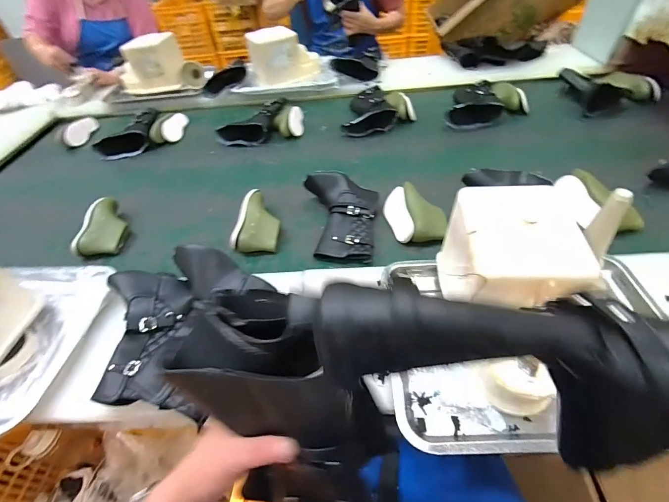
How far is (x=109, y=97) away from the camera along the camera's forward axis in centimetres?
128.7

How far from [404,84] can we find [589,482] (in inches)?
45.25

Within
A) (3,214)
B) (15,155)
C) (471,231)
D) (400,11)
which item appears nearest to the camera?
(471,231)

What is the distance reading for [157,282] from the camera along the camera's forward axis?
56.2 centimetres

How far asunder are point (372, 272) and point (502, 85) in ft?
2.828

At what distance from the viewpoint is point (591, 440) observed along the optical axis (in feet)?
0.745

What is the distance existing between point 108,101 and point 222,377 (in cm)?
147.0

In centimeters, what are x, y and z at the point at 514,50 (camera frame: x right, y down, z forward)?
(62.4, -69.6, 116.8)

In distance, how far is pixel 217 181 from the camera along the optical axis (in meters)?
0.912

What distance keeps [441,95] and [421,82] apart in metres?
0.087

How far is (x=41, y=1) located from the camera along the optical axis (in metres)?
1.334

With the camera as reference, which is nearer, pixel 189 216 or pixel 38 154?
pixel 189 216

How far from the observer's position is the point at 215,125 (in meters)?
1.170

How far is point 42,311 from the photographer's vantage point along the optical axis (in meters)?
0.573

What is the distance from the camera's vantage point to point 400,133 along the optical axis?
1.037 metres

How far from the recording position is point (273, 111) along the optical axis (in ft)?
3.696

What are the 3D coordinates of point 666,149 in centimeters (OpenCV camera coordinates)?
(85.1, -26.1, 86.3)

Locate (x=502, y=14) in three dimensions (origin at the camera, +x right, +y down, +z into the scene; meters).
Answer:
(0.722, -1.018, 1.450)

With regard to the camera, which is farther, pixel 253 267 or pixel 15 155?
pixel 15 155

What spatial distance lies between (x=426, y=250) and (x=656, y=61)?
1058 mm

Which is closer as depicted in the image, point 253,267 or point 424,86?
point 253,267

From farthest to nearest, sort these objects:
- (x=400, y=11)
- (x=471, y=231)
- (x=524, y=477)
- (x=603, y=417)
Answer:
(x=400, y=11)
(x=524, y=477)
(x=471, y=231)
(x=603, y=417)

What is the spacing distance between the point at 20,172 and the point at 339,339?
131.2 centimetres
